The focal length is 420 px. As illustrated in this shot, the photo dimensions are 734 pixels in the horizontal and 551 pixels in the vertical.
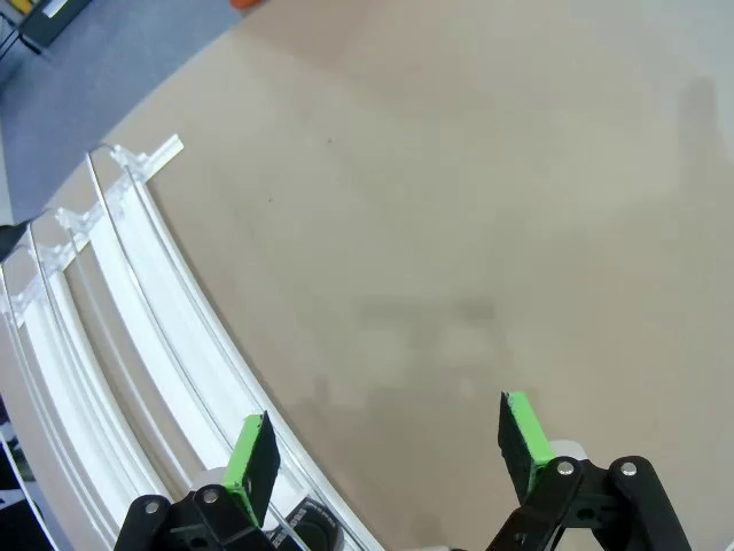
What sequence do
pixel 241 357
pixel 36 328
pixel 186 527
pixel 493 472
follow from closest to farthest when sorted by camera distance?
pixel 186 527
pixel 493 472
pixel 241 357
pixel 36 328

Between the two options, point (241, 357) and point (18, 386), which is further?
point (18, 386)

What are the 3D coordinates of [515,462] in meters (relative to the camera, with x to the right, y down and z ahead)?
(0.044, 0.053, 0.111)

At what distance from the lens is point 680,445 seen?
0.20 metres

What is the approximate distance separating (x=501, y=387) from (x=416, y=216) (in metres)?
0.12

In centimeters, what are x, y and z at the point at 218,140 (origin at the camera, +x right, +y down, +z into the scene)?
(-11.0, -10.5, 28.3)

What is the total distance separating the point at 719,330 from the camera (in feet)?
0.69

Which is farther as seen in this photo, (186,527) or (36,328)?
(36,328)

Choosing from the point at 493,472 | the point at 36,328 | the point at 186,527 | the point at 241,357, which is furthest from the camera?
the point at 36,328

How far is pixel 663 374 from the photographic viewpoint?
8.44 inches

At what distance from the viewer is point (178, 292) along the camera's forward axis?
26.6 cm

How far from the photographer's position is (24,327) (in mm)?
290

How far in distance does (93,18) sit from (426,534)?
98.32 inches

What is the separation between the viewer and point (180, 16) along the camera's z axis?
1396 millimetres

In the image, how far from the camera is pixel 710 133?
22.8 cm

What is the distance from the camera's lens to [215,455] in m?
0.24

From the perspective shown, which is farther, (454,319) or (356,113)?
(356,113)

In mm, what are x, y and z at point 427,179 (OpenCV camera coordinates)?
(37, -65, 256)

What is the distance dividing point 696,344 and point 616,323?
0.221 ft

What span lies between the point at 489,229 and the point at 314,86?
16.0 centimetres

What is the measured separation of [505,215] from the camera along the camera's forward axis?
24.5 centimetres

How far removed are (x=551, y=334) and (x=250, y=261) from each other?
0.637 feet

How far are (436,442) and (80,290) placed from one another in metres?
0.29
